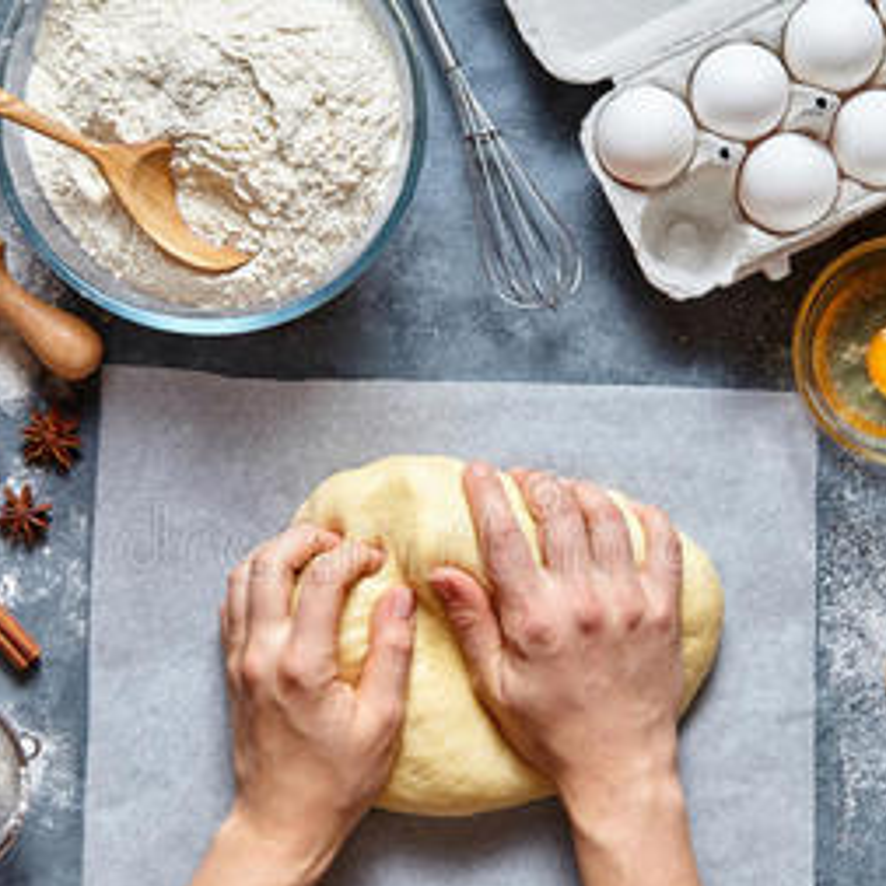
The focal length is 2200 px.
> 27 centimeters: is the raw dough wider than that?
No.
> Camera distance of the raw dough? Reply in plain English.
The distance between the camera and the raw dough comes out to 104.0 centimeters.
